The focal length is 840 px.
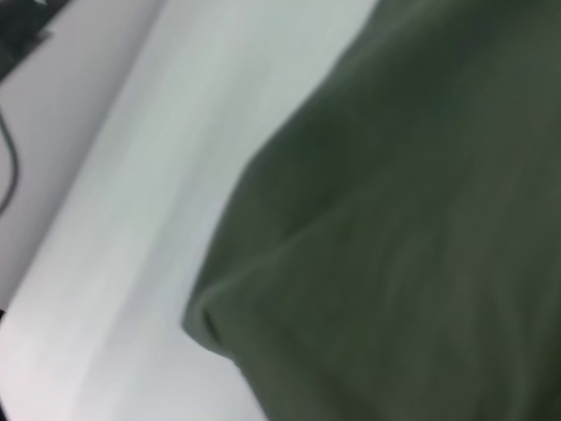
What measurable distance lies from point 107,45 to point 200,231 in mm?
409

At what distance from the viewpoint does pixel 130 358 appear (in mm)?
522

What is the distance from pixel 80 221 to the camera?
2.484ft

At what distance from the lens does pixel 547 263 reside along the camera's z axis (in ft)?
0.830

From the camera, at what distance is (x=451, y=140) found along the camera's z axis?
0.325 m

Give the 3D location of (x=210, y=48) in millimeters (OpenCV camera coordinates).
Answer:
(-55, -128, 665)

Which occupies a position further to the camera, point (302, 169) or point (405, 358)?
point (302, 169)

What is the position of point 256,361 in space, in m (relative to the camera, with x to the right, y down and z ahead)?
(-0.010, 0.064, 0.361)

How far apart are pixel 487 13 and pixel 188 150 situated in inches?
11.88

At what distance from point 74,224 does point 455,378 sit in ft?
1.828

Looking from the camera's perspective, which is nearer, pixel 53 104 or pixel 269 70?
pixel 269 70

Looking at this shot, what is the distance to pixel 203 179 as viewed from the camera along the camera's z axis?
556mm

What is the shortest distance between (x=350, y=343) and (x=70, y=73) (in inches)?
24.26

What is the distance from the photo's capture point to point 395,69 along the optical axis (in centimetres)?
38.7

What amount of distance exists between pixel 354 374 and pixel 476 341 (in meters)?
0.057

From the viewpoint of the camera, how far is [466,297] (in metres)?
0.278

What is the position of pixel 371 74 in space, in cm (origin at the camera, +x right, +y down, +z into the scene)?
(4.3, -6.5, 40.3)

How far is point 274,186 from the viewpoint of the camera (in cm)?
42.9

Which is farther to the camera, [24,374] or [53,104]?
[53,104]

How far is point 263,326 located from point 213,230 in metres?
0.148

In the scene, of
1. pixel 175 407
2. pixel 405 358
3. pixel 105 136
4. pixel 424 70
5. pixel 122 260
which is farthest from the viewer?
pixel 105 136

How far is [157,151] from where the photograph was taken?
662mm

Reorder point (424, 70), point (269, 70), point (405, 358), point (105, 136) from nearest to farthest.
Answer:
point (405, 358)
point (424, 70)
point (269, 70)
point (105, 136)
